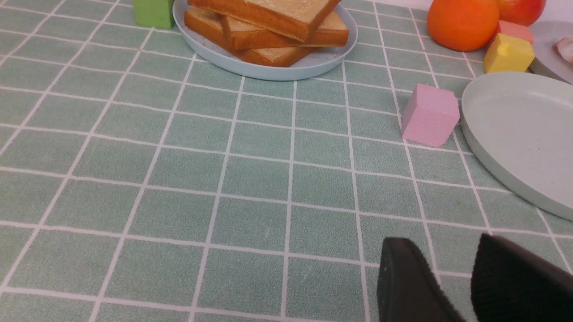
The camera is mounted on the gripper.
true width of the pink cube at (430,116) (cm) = 4.3
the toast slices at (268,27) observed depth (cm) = 35.4
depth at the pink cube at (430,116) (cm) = 32.0
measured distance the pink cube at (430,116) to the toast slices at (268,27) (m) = 0.157
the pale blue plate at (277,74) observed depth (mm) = 363
